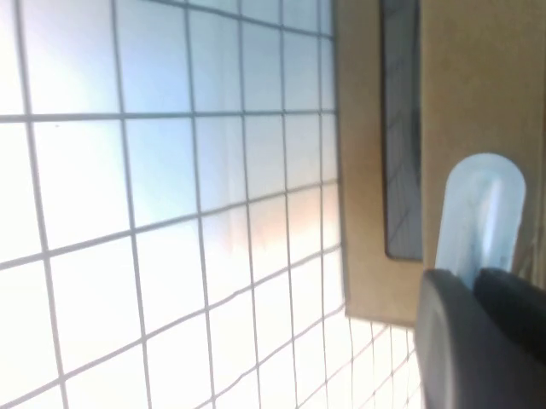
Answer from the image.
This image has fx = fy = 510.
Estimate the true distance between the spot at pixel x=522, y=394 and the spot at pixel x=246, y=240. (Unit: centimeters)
It comes to 24.4 centimeters.
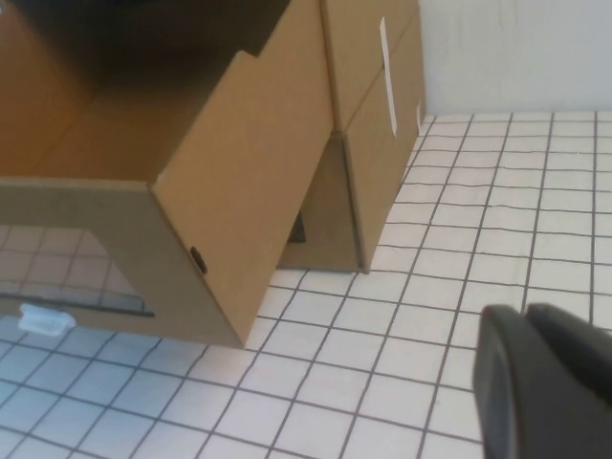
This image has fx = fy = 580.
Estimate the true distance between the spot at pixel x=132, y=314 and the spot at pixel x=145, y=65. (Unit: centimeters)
It comes to 34.5 centimeters.
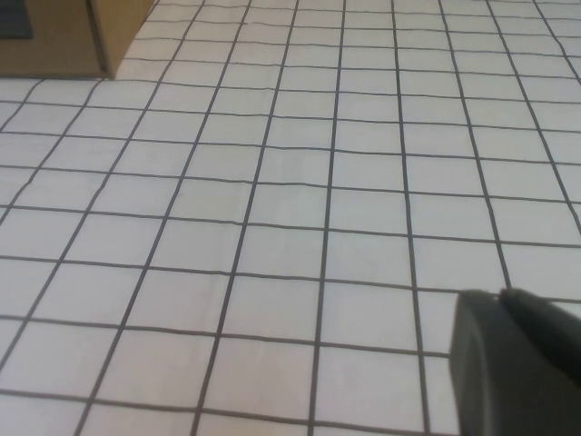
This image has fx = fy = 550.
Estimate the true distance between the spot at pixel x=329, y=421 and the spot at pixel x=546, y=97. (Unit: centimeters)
It comes to 31.4 centimeters.
